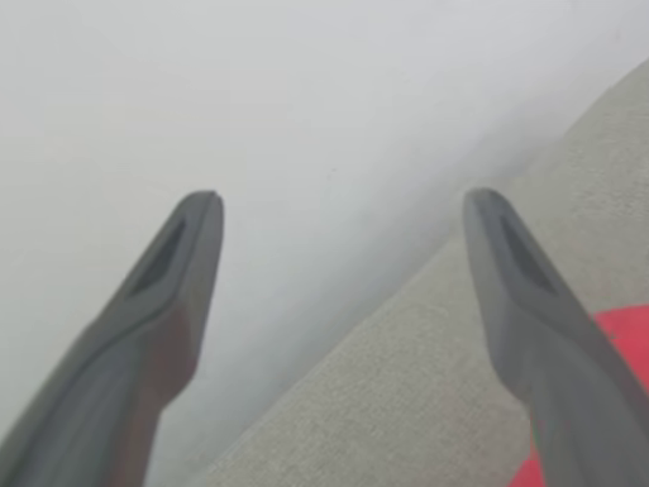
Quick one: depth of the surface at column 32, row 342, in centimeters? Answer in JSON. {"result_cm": 41.3}
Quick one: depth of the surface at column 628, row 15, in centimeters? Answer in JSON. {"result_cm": 66.5}
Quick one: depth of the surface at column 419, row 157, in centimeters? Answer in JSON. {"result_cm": 55.3}
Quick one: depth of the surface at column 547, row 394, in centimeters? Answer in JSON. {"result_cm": 7.5}
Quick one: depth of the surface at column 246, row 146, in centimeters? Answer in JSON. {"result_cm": 44.1}
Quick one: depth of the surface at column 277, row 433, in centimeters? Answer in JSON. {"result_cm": 33.6}
